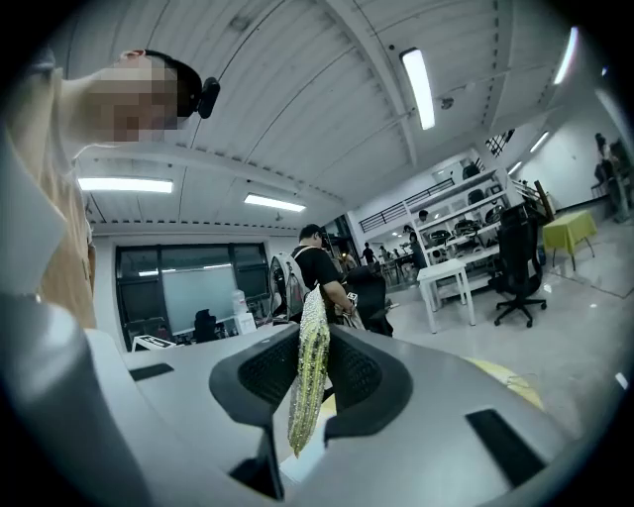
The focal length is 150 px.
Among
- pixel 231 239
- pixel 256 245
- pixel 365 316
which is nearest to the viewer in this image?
pixel 365 316

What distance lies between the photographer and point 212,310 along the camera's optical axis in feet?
9.866

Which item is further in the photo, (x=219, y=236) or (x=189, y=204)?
(x=219, y=236)

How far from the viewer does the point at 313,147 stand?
1.962m

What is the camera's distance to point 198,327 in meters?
2.233

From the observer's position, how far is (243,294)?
3.034 m

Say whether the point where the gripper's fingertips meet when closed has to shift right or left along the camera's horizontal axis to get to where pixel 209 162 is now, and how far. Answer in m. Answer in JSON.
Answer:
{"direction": "left", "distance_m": 1.316}

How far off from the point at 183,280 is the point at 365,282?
373.2 centimetres

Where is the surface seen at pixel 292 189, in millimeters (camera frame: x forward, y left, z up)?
(2578, 418, 1124)

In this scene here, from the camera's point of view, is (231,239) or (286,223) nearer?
(231,239)

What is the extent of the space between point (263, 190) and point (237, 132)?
4.316 ft

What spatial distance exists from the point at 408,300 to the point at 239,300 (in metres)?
3.787

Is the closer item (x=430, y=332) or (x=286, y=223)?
(x=430, y=332)

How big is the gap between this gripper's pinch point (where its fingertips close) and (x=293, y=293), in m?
0.806

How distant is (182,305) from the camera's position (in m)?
2.544

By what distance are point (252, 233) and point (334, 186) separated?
250.1 centimetres

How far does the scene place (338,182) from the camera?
3079 mm

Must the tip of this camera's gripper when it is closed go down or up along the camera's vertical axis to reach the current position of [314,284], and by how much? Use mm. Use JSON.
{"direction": "down", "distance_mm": 175}

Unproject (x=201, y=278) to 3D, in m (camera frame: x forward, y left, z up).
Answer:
(3.054, 2.732, -0.648)

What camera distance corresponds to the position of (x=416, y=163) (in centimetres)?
255.3

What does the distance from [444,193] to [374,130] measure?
1614mm

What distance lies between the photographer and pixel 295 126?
1.549 meters

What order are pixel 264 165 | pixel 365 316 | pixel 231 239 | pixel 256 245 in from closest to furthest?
pixel 365 316 < pixel 264 165 < pixel 231 239 < pixel 256 245

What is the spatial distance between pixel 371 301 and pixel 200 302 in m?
3.597

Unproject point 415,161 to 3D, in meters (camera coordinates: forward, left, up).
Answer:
(2.470, -2.042, 1.844)

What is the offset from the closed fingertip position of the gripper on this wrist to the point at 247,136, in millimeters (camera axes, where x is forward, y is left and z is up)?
(1366, 834, 1470)

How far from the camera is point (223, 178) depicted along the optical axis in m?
2.030
